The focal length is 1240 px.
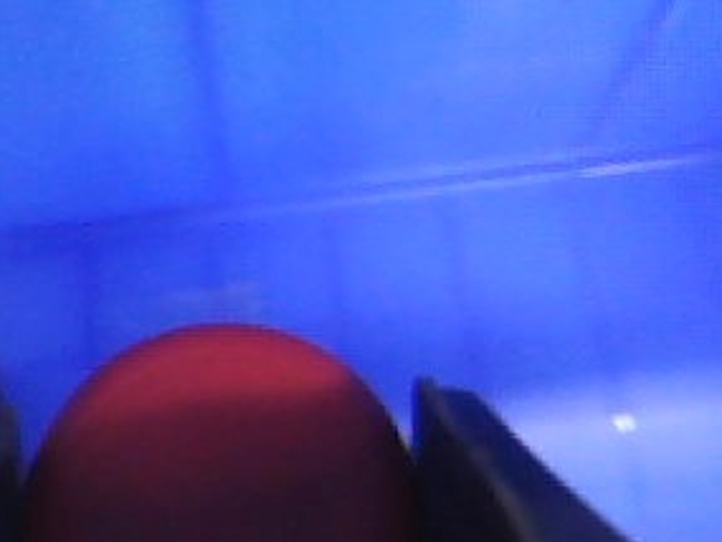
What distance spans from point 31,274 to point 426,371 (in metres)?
0.064

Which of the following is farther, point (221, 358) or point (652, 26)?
point (652, 26)

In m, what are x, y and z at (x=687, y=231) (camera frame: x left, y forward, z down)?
(-0.052, 0.207, -0.007)

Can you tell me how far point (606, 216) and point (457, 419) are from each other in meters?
0.105

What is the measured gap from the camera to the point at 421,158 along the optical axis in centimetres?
19.7

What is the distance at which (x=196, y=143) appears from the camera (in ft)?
0.589

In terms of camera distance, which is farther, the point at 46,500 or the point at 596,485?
the point at 596,485

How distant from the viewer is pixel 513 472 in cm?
10.0

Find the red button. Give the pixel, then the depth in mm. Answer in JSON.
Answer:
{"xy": [221, 523], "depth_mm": 108}

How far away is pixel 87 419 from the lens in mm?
111

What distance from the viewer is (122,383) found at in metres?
0.113

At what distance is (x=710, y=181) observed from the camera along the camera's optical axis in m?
0.211

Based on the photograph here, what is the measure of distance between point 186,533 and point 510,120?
10.1 cm

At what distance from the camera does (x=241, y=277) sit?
0.654 feet

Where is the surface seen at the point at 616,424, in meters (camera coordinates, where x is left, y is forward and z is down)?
(-0.038, 0.196, 0.022)

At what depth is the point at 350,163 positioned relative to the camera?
0.195 meters

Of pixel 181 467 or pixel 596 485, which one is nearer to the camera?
pixel 181 467
